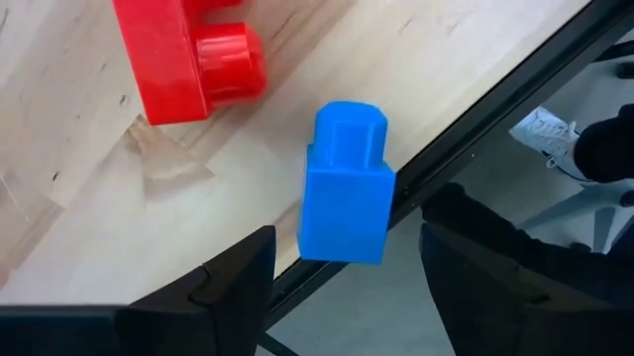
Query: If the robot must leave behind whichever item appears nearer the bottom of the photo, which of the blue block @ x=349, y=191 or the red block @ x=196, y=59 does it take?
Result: The red block
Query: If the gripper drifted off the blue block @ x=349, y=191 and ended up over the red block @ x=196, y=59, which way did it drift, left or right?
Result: Left
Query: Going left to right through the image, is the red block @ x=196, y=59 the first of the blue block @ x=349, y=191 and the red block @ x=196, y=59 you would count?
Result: Yes
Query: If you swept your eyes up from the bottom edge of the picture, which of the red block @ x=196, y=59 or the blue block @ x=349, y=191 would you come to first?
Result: The blue block
